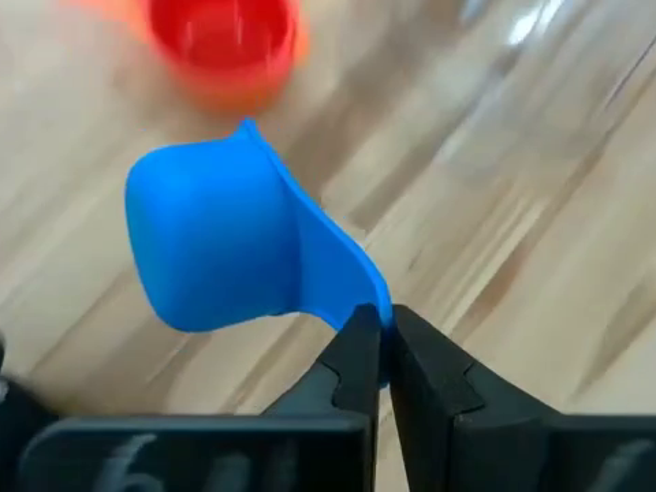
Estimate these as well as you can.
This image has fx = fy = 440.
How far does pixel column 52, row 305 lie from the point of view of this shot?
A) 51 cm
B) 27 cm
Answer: B) 27 cm
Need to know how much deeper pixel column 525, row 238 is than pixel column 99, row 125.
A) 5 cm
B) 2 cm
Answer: A) 5 cm
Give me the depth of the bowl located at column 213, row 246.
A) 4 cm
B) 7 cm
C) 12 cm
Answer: C) 12 cm
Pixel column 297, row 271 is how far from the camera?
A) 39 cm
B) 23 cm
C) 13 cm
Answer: C) 13 cm
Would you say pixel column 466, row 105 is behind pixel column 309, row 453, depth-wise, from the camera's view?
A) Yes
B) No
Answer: A) Yes
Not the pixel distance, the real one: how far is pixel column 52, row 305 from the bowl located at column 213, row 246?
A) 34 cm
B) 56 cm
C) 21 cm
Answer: C) 21 cm
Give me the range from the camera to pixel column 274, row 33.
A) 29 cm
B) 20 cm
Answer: A) 29 cm
